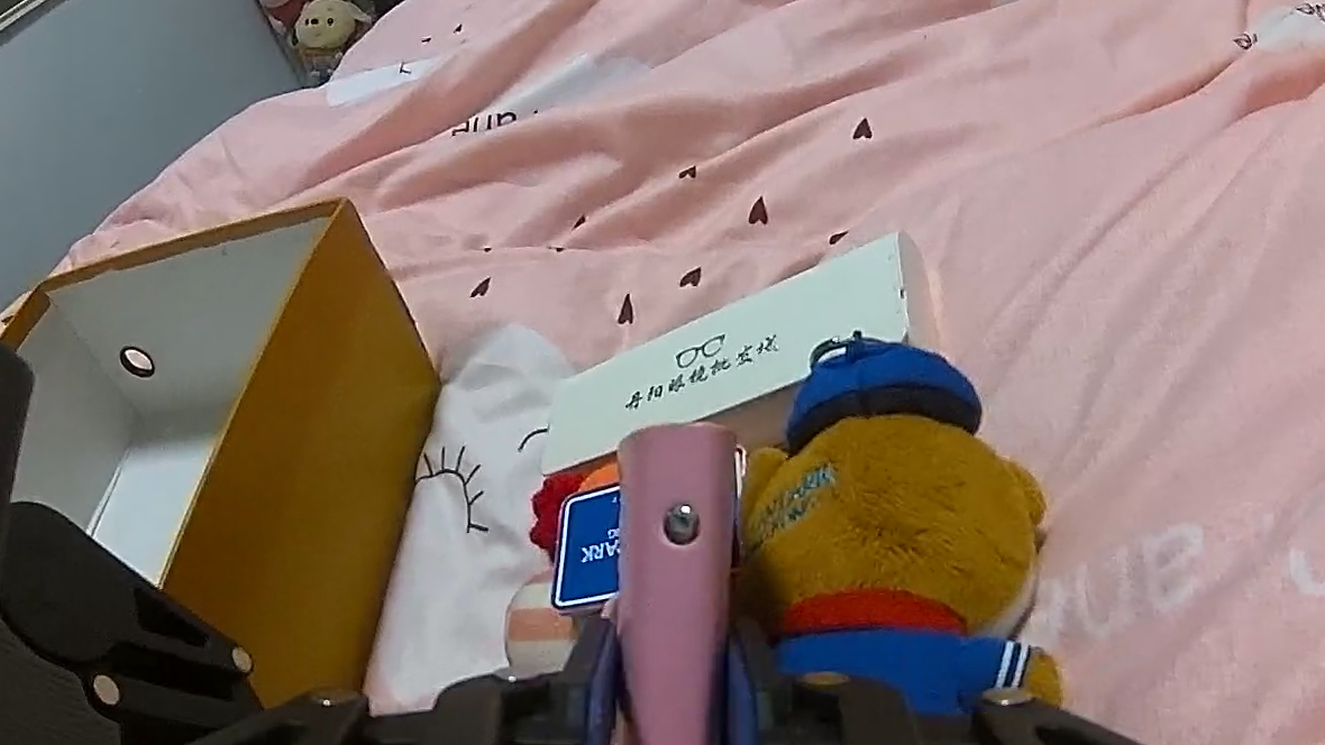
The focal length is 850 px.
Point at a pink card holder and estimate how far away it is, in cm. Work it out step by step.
Pixel: (675, 581)
Edge pixels: (617, 636), (726, 641)
Size in the image = sqrt((726 - 617)**2 + (641 - 636)**2) = 109 px
True size ~ 1.8 cm
Distance = focal length * true size / size in the image = 850 * 1.8 / 109 = 14.0 cm
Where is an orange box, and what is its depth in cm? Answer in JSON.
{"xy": [316, 457], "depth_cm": 29.4}
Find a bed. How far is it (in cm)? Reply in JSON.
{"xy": [1191, 156], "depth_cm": 22.9}
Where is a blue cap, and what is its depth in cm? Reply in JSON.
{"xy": [888, 384], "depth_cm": 19.4}
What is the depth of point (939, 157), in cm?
38.1
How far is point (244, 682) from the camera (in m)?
0.197
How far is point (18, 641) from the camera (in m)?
0.135
